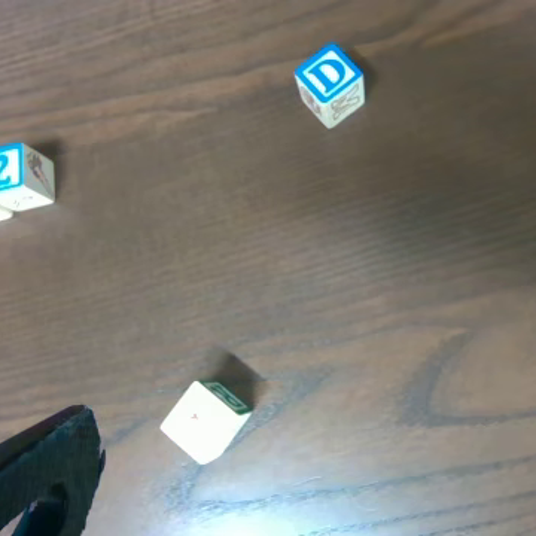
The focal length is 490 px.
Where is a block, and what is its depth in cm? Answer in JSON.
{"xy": [328, 76], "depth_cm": 27.6}
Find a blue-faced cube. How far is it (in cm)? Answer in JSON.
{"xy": [18, 173], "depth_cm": 28.5}
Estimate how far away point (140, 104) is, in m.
0.32
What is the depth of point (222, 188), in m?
0.30
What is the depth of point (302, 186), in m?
0.29
